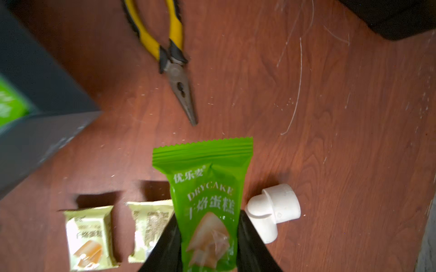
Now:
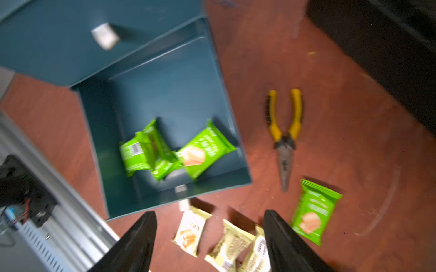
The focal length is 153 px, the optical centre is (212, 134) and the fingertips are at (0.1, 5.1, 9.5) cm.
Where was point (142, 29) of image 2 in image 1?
out of view
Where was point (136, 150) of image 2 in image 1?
out of view
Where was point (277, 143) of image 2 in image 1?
[160, 62]
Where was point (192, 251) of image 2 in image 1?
[105, 265]
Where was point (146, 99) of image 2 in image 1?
out of view
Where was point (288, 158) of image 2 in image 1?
[183, 78]
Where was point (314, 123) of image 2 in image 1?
[200, 16]
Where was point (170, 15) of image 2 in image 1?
out of view
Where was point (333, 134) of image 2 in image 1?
[225, 23]
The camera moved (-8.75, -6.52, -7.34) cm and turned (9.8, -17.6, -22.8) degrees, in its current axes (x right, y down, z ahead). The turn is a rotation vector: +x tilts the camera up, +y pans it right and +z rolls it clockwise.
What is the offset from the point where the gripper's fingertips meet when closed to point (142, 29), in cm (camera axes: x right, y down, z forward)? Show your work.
Same point in image 1: out of view, so can't triangulate
Depth ≈ 14.1 cm
Right of the camera ≈ -6.4 cm
Down from the camera ≈ -9.0 cm
From the fingertips = (right, down, depth) - fingertips = (-6.4, -9.0, 14.1) - (0.1, 5.1, 9.5) = (-6.5, -14.1, 4.6) cm
Between the fingers? no
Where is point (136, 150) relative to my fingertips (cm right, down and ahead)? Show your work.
Same point in image 1: out of view, so can't triangulate
Depth ≈ 21.2 cm
Right of the camera = (x - centre x) · depth / focal length = (136 - 212) · 21.2 / 153 = -10.5 cm
Down from the camera = (y - centre y) · depth / focal length = (150 - 134) · 21.2 / 153 = 2.2 cm
From the fingertips = (right, down, depth) - fingertips = (-10.5, 2.2, 21.2) - (0.1, 5.1, 9.5) = (-10.6, -2.9, 11.7) cm
Between the fingers? no
